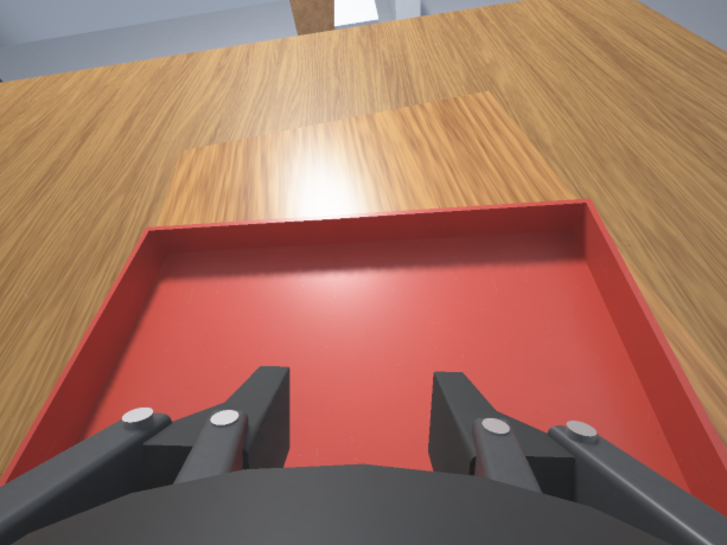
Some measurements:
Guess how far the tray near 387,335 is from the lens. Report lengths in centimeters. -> ~21.0 cm
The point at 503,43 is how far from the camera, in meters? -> ~0.449 m
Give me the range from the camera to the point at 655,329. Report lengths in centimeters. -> ~16.6 cm
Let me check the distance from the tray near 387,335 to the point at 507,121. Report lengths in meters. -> ~0.262 m
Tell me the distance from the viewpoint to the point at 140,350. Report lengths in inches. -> ~8.9 in
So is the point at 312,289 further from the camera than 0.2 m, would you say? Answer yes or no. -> yes
